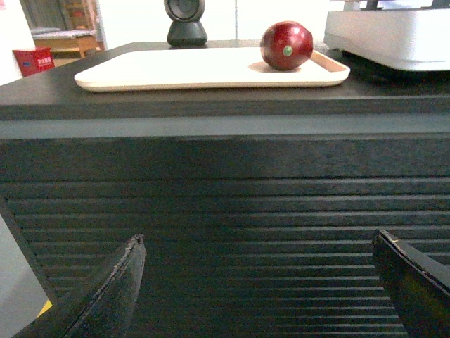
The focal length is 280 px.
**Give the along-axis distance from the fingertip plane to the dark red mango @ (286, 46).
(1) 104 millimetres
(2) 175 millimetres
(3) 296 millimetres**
3

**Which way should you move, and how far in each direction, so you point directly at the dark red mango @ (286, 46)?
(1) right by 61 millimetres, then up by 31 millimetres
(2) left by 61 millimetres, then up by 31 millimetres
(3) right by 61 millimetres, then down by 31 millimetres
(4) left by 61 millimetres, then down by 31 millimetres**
1

